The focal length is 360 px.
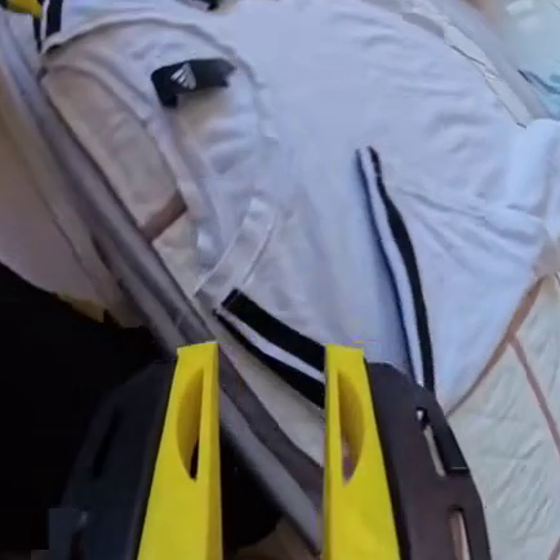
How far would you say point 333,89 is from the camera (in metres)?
0.258

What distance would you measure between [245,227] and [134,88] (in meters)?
0.132

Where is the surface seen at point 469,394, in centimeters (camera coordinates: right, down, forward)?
(12.4, 6.7, 20.7)

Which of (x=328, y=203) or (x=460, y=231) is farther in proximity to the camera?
(x=460, y=231)

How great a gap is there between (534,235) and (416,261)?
161 mm

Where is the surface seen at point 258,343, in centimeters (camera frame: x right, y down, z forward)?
(-1.2, 3.4, 19.4)

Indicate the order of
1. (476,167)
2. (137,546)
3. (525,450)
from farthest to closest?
1. (476,167)
2. (525,450)
3. (137,546)

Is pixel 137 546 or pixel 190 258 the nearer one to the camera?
pixel 137 546

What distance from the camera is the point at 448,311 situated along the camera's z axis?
21.3 cm

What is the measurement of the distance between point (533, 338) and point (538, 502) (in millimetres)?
138

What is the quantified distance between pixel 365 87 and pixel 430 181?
0.096m

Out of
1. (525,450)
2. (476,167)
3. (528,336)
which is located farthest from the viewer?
(476,167)

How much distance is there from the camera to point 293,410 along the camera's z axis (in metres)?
0.197

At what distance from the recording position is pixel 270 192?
210 millimetres

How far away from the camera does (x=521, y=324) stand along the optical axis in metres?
0.264

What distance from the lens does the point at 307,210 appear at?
20.9 cm

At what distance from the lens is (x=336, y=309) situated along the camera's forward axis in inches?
7.79

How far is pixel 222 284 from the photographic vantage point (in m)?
0.207

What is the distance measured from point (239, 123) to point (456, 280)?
0.551 feet

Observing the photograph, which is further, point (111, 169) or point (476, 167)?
point (476, 167)

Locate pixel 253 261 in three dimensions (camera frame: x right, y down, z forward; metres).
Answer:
(-0.015, -0.011, 0.207)

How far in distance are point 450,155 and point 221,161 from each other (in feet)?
0.709

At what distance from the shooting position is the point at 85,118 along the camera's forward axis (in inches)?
9.38
